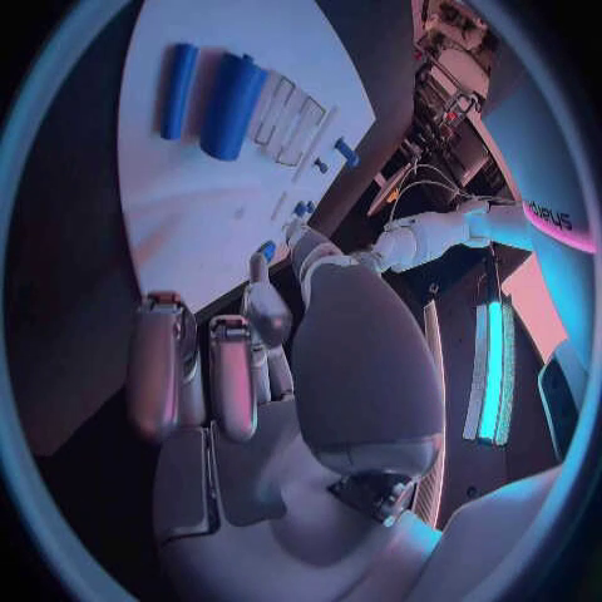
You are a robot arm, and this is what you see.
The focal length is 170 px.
Which has more distance from the camera: the spot at (269, 174) or the spot at (282, 215)? Reply in plain English.
Answer:
The spot at (282, 215) is further.
Compute the depth of the spot at (394, 246) in camera coordinates. I need it in cm. Reply in plain English.
Answer:
I'd estimate 37.8 cm.
How far from the camera would you say the spot at (282, 188) is? I need it in cm. Reply in plain English.
Answer:
Its depth is about 23.8 cm.
How much farther away does the spot at (360, 141) sit than the spot at (158, 227)? I need it in cm. Reply in plain English.
Answer:
Roughly 16.4 cm farther from the camera.
Report the point-to-point distance between the spot at (269, 174) and the spot at (360, 141). I need it in cm. Reply in plain English.
Answer:
About 24.2 cm, straight-line.
